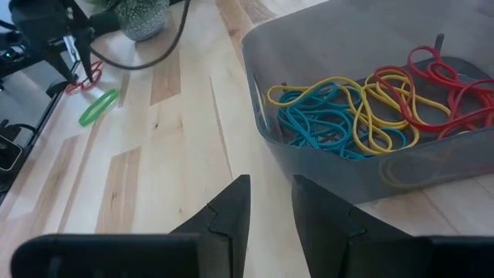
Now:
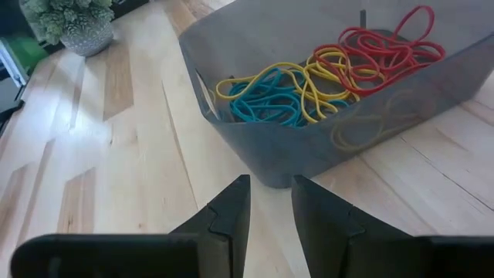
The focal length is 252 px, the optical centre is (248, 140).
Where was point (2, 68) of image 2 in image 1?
[62, 41]
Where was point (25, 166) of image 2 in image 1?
[76, 136]
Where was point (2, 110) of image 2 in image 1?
[59, 82]
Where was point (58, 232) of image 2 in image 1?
[102, 202]
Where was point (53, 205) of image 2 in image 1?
[99, 177]
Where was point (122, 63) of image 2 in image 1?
[171, 51]
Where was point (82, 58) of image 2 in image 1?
[133, 42]
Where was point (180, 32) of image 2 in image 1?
[230, 27]
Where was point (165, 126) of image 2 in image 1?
[210, 118]
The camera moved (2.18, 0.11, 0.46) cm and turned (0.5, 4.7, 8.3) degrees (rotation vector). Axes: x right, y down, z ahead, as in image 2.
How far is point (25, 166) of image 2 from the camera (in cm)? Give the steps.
Match in image 1: (76, 136)
Lens distortion: small
With the camera's turn undone = (76, 136) rotated by (-0.5, -4.7, -8.3) degrees = (45, 166)
Parallax in x = 45 - 25 = 20 px
Pixels from centre = 45 - 248 = -203 px
Depth = (focal length * move right - pixels from centre * move ahead) / parallax = (252 * 2.18 - (-203) * 0.46) / 20 = (549.36 - (-93.38)) / 20 = 642.74 / 20 = 32.1 cm
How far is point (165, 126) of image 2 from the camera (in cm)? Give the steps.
Match in image 1: (210, 118)
Lens distortion: small
With the camera's turn undone = (210, 118) rotated by (-0.5, -4.7, -8.3) degrees = (186, 127)
Parallax in x = 186 - 165 = 21 px
Pixels from centre = 186 - 248 = -62 px
Depth = (focal length * move right - pixels from centre * move ahead) / parallax = (252 * 2.18 - (-62) * 0.46) / 21 = (549.36 - (-28.52)) / 21 = 577.88 / 21 = 27.5 cm
